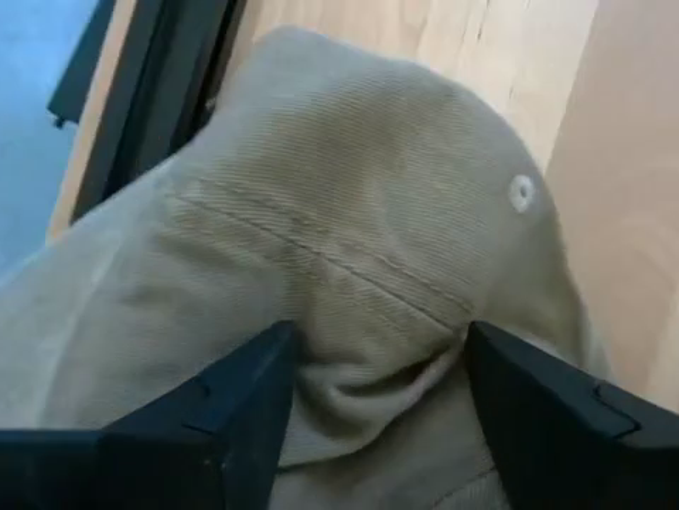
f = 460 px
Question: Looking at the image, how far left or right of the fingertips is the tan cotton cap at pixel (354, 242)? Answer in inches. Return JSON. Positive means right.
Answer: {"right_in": -0.3}

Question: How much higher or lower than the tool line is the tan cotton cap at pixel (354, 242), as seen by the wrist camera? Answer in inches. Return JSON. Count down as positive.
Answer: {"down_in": -1.0}

